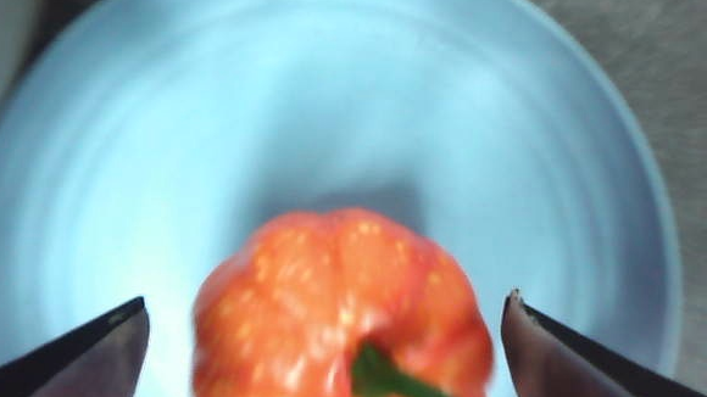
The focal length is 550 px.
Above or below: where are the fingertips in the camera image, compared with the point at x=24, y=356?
In the camera image, the fingertips are above the point at x=24, y=356.
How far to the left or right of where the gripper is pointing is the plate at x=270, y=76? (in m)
0.018 meters to the left, approximately.
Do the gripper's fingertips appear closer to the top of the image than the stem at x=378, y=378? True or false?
True.
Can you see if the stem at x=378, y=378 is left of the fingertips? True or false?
False
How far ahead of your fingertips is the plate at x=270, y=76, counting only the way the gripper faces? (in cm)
About 6.4 centimeters, forward only.
